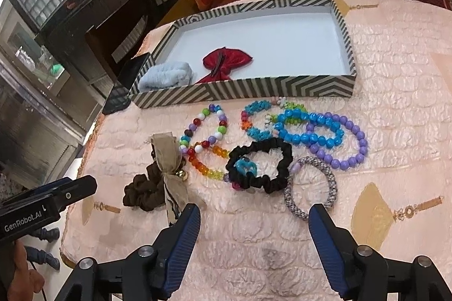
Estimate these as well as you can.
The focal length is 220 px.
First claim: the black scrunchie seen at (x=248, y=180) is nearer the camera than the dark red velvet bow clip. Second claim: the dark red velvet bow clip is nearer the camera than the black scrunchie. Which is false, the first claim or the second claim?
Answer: the second claim
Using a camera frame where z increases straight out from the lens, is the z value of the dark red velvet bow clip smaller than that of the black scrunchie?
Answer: no
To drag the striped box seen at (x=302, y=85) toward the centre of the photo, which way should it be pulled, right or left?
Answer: left
